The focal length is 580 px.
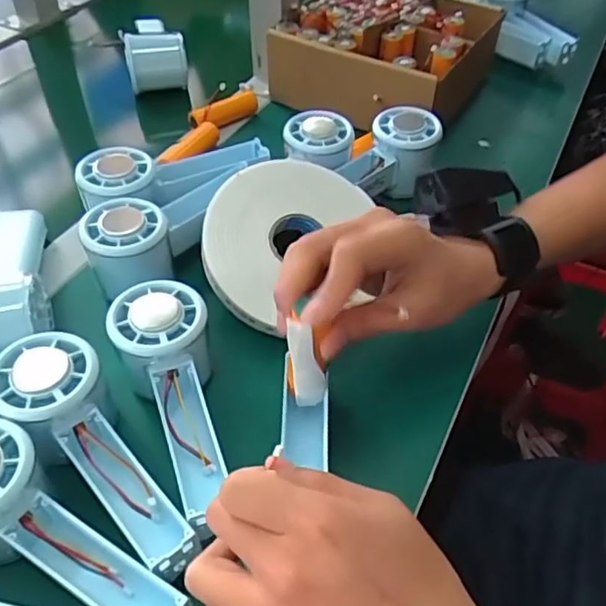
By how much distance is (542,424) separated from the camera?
121.0cm

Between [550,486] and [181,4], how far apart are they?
991 millimetres

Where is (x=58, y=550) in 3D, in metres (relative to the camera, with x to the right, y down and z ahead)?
(-0.124, 0.126, 0.292)

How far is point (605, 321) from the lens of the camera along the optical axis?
4.537 feet

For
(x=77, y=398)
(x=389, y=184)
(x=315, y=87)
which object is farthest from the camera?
(x=315, y=87)

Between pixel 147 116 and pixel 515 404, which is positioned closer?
pixel 147 116

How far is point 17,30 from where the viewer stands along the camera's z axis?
74.9 centimetres

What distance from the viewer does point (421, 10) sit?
0.64 m

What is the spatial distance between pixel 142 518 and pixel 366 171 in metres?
0.33

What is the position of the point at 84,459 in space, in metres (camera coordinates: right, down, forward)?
(-0.120, 0.086, 0.317)

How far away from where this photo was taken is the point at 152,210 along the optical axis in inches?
16.21

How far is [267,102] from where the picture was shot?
64.3 centimetres

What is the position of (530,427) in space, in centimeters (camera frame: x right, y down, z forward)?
(48.2, 26.4, 120.5)

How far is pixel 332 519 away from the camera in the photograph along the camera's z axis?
0.22 metres

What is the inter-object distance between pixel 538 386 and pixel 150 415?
0.87 meters

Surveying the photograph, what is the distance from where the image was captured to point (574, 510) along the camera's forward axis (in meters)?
0.43

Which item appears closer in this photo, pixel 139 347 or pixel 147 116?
pixel 139 347

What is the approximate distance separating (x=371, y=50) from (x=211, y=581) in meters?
0.49

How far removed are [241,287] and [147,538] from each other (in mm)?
167

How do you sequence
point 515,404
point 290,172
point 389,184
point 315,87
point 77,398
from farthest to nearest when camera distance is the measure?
1. point 515,404
2. point 315,87
3. point 389,184
4. point 290,172
5. point 77,398

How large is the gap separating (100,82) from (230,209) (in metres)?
0.52

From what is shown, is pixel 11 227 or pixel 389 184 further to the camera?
pixel 389 184

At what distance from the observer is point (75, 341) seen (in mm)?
331
